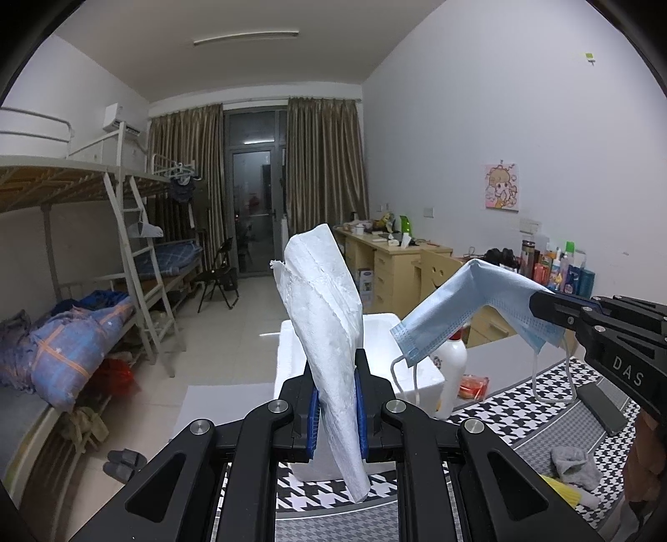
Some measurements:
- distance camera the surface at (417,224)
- 244.8 centimetres.
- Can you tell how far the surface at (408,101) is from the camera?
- 211.6 centimetres.
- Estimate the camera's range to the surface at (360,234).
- 274.3 centimetres.
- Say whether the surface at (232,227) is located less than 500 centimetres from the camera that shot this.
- Yes.
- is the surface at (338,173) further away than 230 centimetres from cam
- Yes.
